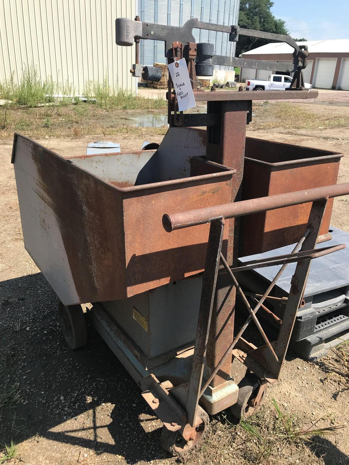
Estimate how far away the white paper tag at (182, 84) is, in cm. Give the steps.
Opposite edges: (175, 60), (187, 110)
Physical size ≈ 18.5 cm
Size in pixels = √((187 - 175)² + (110 - 60)²) = 51 px
Focal length ≈ 370 px
Distance from the camera = focal length · physical size / size in pixels = 370 · 18.5 / 51 = 134.2 cm
